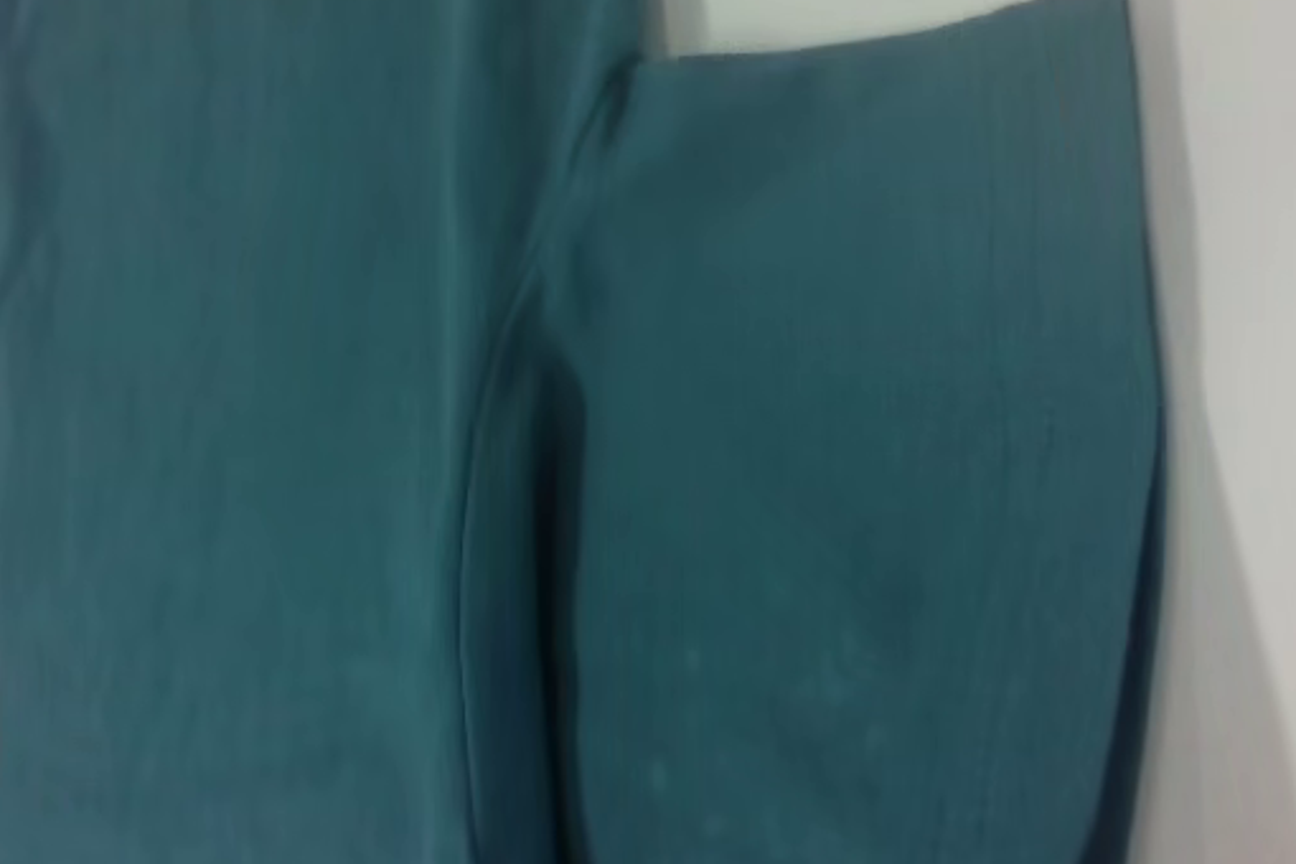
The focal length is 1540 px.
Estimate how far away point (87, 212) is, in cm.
34.3
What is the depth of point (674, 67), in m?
0.254
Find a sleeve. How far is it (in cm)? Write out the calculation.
Location: (852, 326)
Edge pixels: (572, 533), (1151, 518)
Size in the image = √((1151 − 572)² + (533 − 518)²) = 579 px
Actual size ≈ 8.6 cm
Distance = focal length × actual size ÷ size in the image = 1540 × 8.6 ÷ 579 = 22.9 cm
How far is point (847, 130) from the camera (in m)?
0.235
